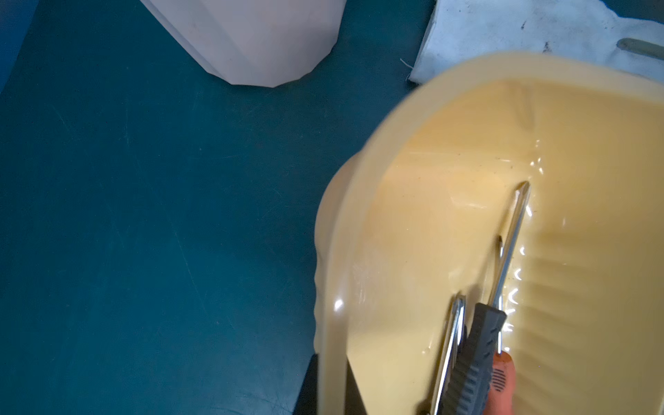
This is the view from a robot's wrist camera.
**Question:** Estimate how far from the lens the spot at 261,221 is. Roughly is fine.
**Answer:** Close to 19 centimetres.

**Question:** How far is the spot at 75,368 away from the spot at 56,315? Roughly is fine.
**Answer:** My estimate is 4 centimetres.

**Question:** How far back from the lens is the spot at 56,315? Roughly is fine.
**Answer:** 18 centimetres from the camera.

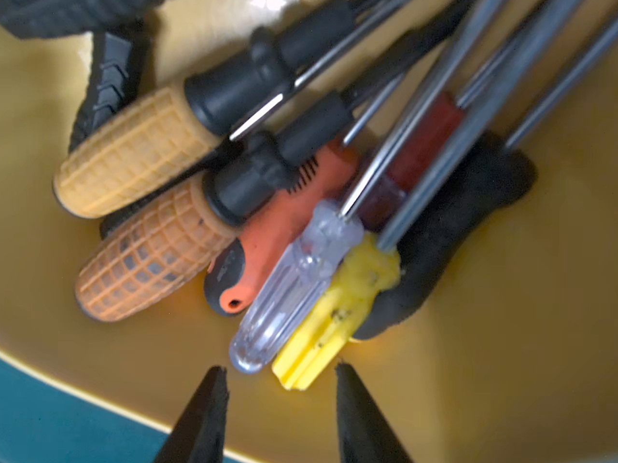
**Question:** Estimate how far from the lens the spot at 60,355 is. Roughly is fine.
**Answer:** Close to 11 centimetres.

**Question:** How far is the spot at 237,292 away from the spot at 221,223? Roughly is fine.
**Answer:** My estimate is 3 centimetres.

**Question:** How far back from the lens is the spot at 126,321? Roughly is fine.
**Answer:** 12 centimetres from the camera.

